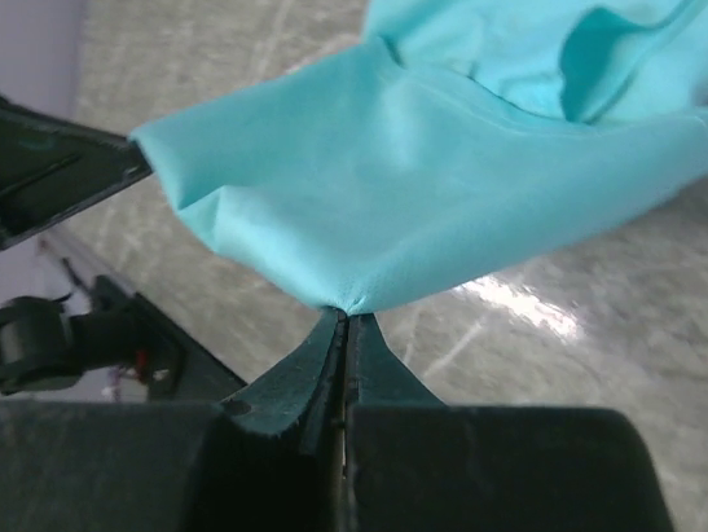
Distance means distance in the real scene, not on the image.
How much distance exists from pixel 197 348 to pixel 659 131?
44.6 cm

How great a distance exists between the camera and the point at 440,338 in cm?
33.7

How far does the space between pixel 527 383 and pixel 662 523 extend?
290 millimetres

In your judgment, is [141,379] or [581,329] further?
[141,379]

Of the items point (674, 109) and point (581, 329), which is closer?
point (674, 109)

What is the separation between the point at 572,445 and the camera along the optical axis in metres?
0.032

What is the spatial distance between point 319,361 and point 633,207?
0.168m

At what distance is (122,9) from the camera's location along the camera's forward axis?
578mm

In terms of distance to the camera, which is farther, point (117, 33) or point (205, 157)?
point (117, 33)

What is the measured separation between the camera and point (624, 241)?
0.261 m

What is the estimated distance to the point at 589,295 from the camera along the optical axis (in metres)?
0.274

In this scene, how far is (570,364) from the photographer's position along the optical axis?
11.16 inches

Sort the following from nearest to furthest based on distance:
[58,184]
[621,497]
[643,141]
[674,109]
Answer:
[621,497] < [643,141] < [674,109] < [58,184]

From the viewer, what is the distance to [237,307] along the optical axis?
47.4 centimetres

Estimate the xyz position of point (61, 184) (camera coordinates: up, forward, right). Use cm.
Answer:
(4.1, 25.7, -14.7)

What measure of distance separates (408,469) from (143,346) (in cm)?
59.5

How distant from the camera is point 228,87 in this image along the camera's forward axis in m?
0.462

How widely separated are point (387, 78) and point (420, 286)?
0.211 metres

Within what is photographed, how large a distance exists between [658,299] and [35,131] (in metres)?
0.319

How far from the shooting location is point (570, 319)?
0.282 m

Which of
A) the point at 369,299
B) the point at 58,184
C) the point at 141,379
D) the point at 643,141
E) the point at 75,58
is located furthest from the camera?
the point at 75,58

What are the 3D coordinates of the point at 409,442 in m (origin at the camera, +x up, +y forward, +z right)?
(-0.011, 0.032, 0.004)

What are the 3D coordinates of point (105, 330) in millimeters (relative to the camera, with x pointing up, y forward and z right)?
(-68, 547, -264)
